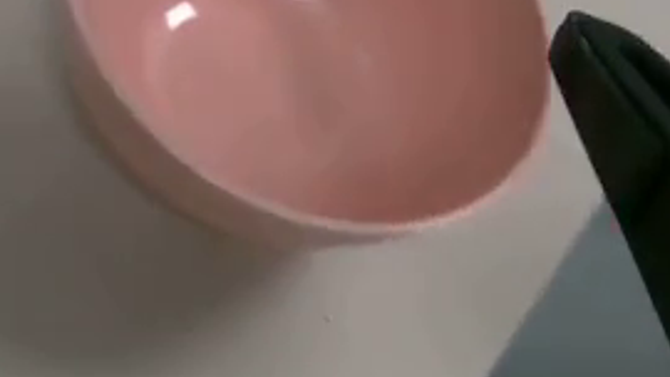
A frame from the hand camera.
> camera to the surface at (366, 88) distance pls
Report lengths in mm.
approx. 291 mm
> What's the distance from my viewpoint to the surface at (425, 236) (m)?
approx. 0.302 m
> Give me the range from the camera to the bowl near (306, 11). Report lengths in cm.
approx. 30.1 cm
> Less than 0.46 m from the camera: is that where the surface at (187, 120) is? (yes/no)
yes
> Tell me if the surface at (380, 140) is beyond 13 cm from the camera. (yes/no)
yes
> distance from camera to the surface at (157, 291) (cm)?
approx. 25.1 cm
